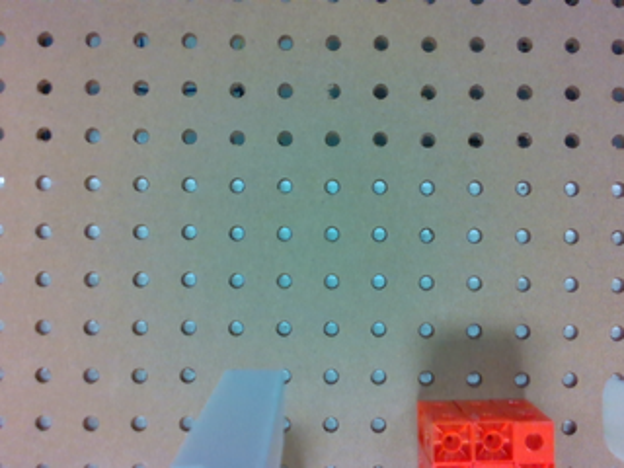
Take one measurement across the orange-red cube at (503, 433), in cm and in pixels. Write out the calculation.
Physical size ≈ 6.3 cm
Edges: (420, 433), (554, 433)
Apparent size = 554 - 420 = 134 px
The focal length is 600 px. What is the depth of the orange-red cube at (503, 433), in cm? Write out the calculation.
Depth = focal length * physical size / apparent size = 600 * 6.3 / 134 = 28.2 cm
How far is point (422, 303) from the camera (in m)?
0.320
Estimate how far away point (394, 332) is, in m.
0.320
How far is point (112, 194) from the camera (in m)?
0.320
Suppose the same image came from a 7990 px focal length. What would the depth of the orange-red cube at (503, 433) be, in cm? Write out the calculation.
Depth = focal length * physical size / apparent size = 7990 * 6.3 / 134 = 375.6 cm
